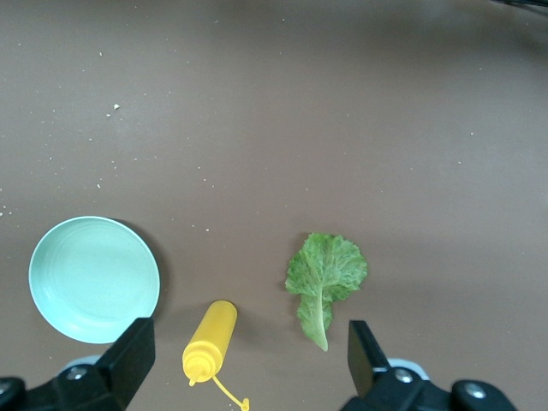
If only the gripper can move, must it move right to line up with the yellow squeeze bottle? no
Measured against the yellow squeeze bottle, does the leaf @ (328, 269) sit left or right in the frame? right
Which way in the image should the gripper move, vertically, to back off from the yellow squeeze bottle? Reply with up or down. up
